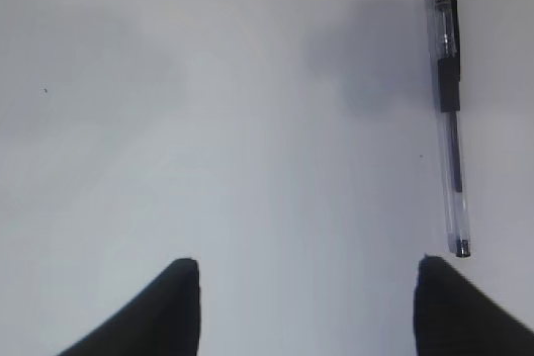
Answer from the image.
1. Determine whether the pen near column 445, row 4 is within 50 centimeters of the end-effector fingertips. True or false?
true
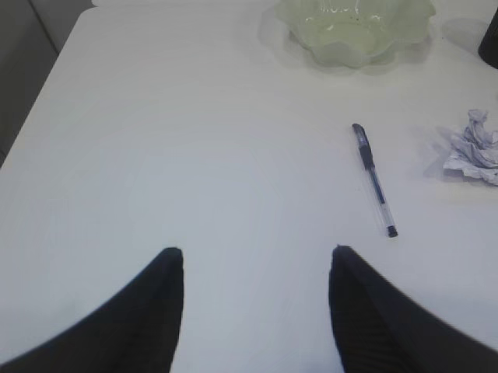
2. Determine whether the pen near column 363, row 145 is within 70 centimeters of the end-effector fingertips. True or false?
true
